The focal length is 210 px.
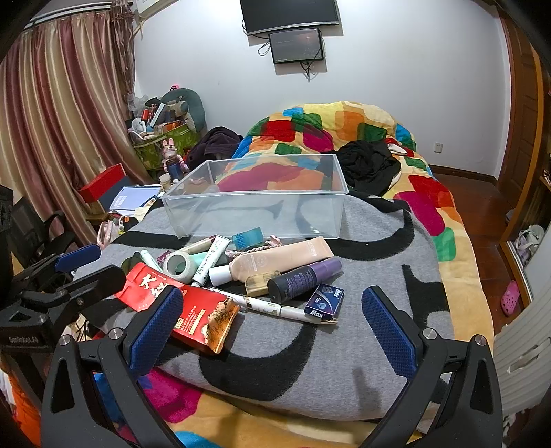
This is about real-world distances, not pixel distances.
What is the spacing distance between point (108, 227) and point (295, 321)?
0.844m

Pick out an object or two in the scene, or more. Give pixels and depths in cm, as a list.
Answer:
- red tea pouch [193, 310]: 17.3 cm
- tape roll [179, 263]: 24.6 cm
- beige tube [282, 256]: 24.4 cm
- red box [103, 186]: 88.6 cm
- dark purple bottle [303, 277]: 19.9 cm
- blue Max box [325, 299]: 18.8 cm

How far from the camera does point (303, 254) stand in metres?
0.246

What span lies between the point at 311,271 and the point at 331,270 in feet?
0.089

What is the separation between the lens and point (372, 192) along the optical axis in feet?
1.979

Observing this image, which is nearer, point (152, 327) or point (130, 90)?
point (152, 327)

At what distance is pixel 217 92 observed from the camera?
1.588 meters

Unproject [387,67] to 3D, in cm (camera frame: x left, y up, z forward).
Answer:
(-91.4, 127.5, 111.7)

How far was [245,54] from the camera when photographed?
1.324 meters

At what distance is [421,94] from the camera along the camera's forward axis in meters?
1.165

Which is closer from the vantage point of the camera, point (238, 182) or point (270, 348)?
point (270, 348)

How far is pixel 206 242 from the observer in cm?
28.9

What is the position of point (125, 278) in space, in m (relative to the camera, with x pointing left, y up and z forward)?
(0.101, -0.034, 0.119)

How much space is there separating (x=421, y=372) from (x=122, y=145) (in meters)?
2.144

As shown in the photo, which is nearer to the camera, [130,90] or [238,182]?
[238,182]

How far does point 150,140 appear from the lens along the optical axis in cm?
157.1

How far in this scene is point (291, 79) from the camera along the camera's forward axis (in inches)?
55.76

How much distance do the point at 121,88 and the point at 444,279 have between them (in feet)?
8.594
